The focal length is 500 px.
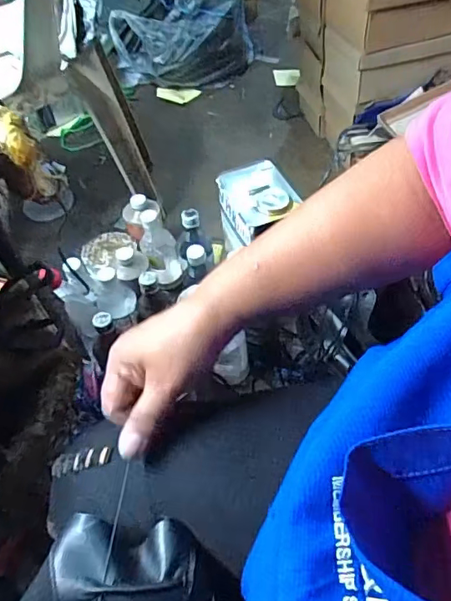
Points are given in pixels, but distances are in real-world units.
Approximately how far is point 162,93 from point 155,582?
1.407 meters

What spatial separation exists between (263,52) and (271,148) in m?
0.431

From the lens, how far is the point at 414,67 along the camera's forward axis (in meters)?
1.015

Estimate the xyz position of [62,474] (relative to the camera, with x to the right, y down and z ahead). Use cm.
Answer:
(-12.0, 12.8, 38.3)

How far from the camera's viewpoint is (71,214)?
45.51 inches

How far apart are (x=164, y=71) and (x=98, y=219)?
550 mm

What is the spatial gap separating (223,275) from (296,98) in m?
1.206

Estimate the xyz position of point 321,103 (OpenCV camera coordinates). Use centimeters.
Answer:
(23.9, -48.9, 121.7)

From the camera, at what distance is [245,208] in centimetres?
84.0

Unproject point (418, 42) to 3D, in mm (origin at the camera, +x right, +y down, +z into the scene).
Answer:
(390, -524, 983)

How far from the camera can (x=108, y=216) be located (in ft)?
3.937

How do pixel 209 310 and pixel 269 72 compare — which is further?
pixel 269 72

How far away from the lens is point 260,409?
37.8 centimetres

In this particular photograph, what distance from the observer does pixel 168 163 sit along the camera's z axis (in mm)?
1275

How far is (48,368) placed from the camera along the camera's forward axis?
0.575 m

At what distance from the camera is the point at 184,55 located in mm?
1414

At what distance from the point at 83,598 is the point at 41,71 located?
0.758m

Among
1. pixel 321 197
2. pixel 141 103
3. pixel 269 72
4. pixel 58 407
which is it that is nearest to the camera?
pixel 321 197

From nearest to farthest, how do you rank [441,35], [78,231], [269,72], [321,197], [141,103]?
[321,197]
[441,35]
[78,231]
[141,103]
[269,72]

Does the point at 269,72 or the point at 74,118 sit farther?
the point at 269,72

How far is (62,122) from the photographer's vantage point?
4.552ft

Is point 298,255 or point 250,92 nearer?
point 298,255

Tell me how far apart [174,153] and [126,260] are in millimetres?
518
